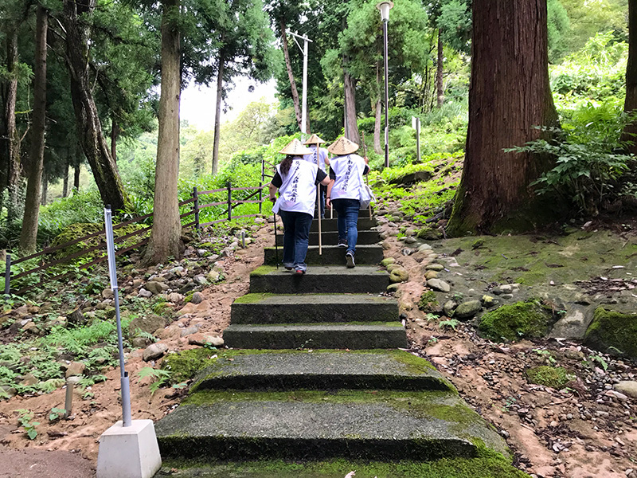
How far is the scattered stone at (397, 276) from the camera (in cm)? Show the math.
Opposite edges: (389, 275), (408, 275)
Real span ≈ 25.8 cm
Apparent span = 408 − 389 = 19 px
Focal length ≈ 390 px
Depth = focal length × real span ÷ apparent span = 390 × 25.8 ÷ 19 = 529.6 cm
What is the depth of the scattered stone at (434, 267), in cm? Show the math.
Opposite edges: (425, 267), (444, 267)
Real span ≈ 25.7 cm
Apparent span = 444 − 425 = 19 px
Depth = focal length × real span ÷ apparent span = 390 × 25.7 ÷ 19 = 527.5 cm
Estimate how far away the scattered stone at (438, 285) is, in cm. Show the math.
Opposite edges: (426, 281), (450, 287)
Real span ≈ 30.1 cm
Apparent span = √((450 − 426)² + (287 − 281)²) = 25 px
Depth = focal length × real span ÷ apparent span = 390 × 30.1 ÷ 25 = 469.6 cm
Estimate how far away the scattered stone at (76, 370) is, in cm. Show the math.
Opposite edges: (66, 369), (84, 369)
Real span ≈ 18.5 cm
Apparent span = 84 − 66 = 18 px
Depth = focal length × real span ÷ apparent span = 390 × 18.5 ÷ 18 = 400.8 cm
